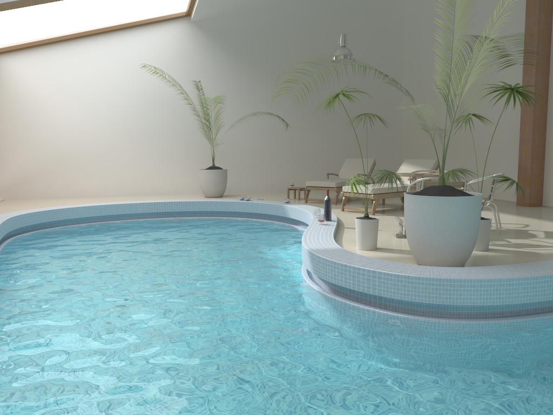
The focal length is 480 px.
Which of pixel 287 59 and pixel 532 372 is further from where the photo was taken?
pixel 287 59

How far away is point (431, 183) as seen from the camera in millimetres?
5417

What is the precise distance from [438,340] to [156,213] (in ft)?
23.6

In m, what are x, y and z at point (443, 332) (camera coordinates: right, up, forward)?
(1.18, -0.89, 3.39)

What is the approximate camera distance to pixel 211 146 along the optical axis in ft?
36.2

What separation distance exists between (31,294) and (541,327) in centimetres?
429

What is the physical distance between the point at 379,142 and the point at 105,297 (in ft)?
33.2

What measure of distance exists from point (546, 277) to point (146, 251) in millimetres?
4606

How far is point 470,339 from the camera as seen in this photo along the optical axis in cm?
327

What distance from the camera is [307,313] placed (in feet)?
12.6

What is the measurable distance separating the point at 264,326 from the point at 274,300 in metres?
0.61

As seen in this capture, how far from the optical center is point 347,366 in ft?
9.43

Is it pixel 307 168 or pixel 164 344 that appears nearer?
pixel 164 344

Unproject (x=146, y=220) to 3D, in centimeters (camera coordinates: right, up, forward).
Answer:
(-252, -25, 925)

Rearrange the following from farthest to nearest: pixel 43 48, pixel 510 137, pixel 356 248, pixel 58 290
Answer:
pixel 43 48
pixel 510 137
pixel 356 248
pixel 58 290

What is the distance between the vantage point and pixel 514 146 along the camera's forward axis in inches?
363

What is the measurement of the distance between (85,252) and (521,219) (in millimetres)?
6218

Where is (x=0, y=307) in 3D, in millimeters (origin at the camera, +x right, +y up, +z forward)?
(-2335, -847, 4049)

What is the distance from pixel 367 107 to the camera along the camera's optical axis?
42.3 feet

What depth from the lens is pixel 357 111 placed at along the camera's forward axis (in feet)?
42.0

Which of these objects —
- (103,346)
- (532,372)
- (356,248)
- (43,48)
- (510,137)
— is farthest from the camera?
(43,48)

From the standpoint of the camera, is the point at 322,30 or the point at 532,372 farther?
the point at 322,30

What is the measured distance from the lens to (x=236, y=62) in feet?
38.9
